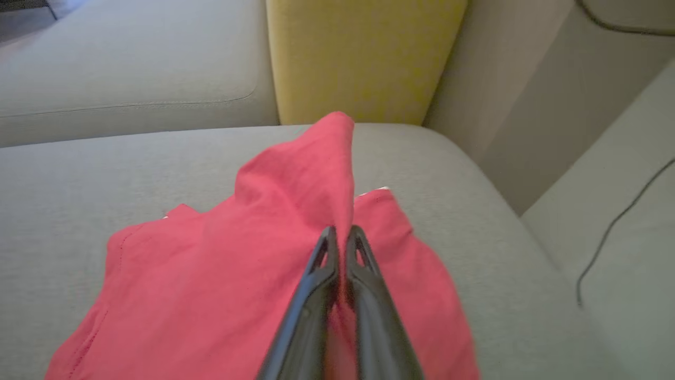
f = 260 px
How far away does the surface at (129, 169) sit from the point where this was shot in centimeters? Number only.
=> 32.5
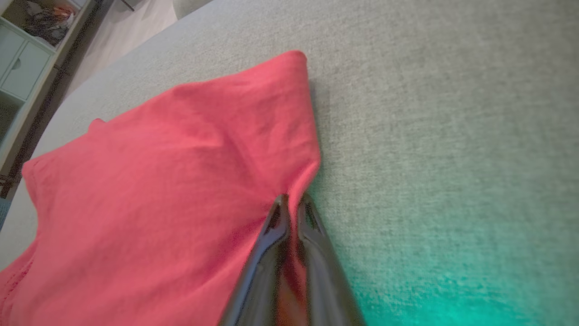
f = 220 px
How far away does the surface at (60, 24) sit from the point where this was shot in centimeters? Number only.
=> 162.9
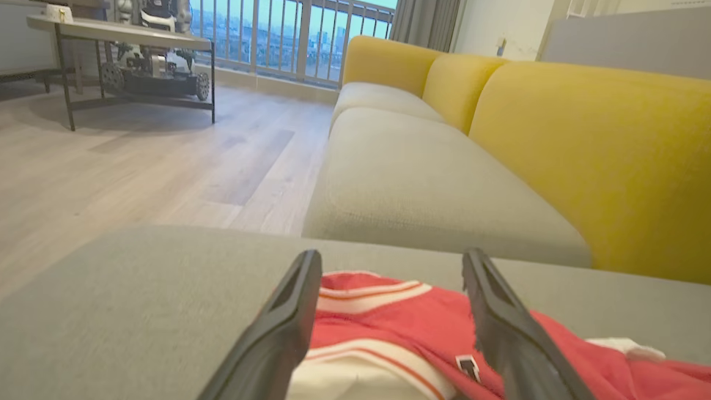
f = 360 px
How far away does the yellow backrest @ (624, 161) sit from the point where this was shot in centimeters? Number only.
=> 67.0
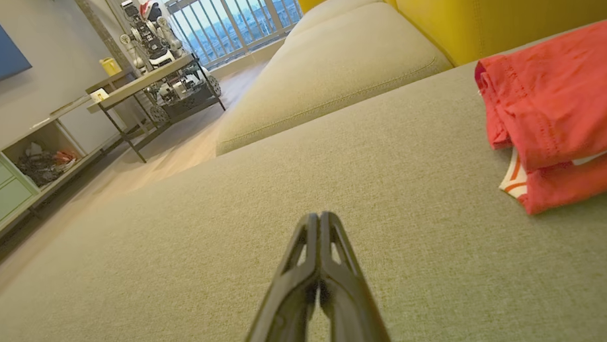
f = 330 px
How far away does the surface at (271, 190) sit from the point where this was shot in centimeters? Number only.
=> 34.8
